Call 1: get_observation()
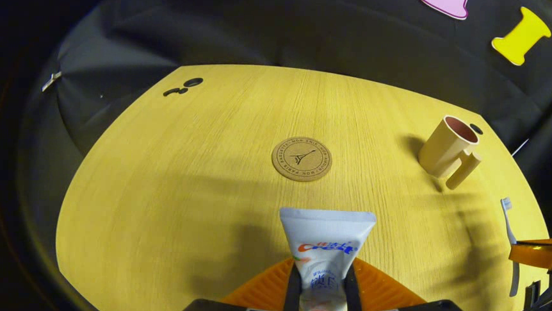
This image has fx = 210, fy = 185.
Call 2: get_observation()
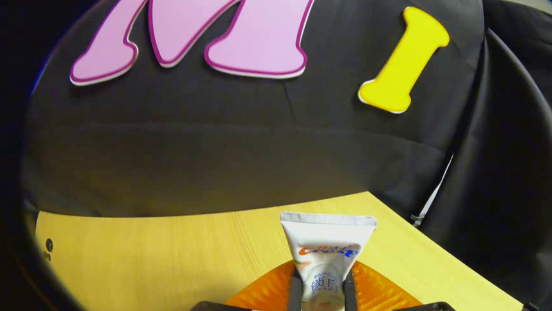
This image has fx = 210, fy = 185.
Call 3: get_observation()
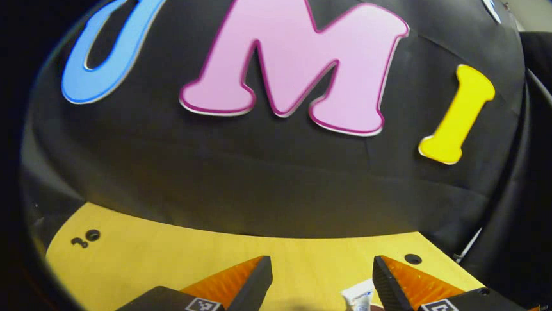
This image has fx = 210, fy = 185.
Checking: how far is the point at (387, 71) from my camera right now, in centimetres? 31.1
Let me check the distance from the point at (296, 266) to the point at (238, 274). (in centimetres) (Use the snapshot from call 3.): 33.7
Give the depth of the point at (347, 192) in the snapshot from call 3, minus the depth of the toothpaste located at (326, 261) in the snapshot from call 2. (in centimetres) 31.7
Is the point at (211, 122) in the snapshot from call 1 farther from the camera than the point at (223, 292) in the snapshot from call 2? Yes
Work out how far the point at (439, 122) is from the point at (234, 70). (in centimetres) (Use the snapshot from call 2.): 59.5
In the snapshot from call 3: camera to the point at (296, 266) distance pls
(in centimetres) 38.6
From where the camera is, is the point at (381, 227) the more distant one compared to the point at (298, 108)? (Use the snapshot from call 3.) Yes
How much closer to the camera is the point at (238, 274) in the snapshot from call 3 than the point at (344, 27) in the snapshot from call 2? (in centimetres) 15.8
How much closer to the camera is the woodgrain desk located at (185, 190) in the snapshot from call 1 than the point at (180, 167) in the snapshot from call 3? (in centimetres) 9.9
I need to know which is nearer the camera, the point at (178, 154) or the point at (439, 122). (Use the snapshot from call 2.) point at (178, 154)
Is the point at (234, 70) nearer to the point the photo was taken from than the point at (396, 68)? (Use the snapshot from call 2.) Yes
